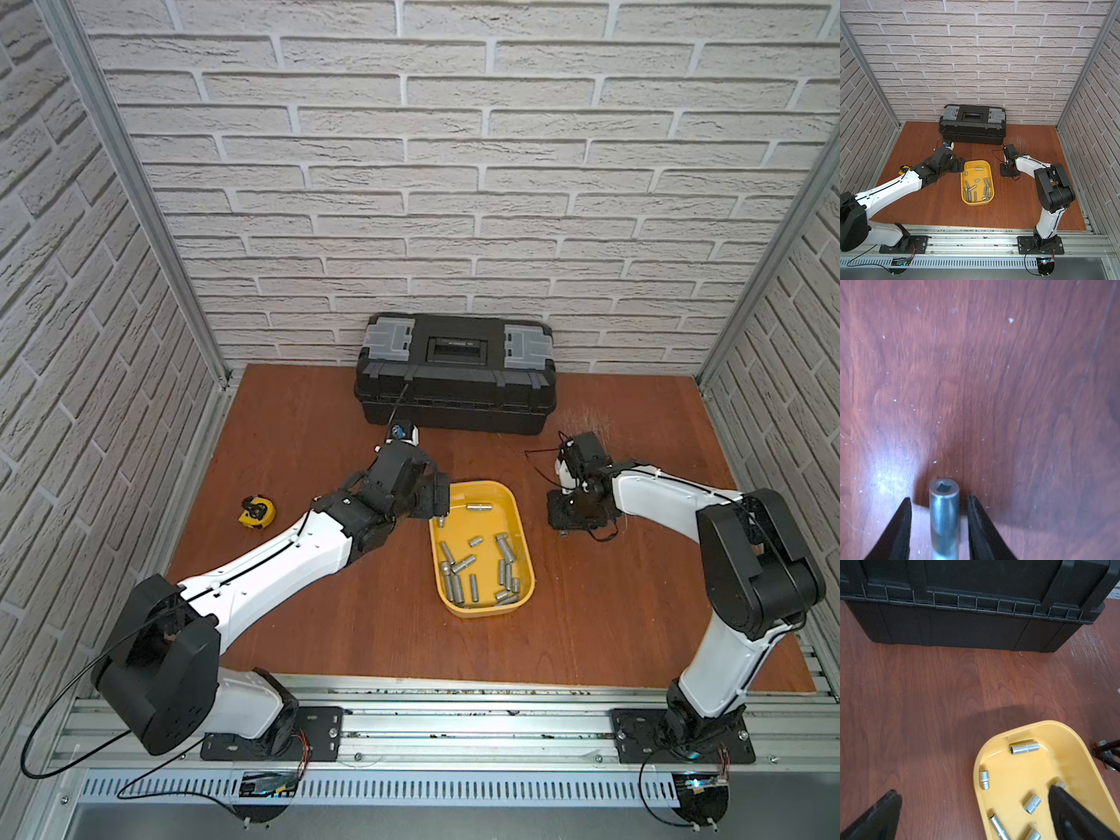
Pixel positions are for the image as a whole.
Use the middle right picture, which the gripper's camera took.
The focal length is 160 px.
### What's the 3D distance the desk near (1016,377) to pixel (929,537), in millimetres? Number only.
105

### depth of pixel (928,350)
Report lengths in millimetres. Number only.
79

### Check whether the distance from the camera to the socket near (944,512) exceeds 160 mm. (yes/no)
No.

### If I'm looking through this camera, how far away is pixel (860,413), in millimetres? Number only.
80

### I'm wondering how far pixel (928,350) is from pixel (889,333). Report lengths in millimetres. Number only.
23

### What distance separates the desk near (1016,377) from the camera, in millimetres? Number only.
86

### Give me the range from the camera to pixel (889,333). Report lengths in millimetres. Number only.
75

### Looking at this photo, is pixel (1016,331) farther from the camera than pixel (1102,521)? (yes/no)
No.

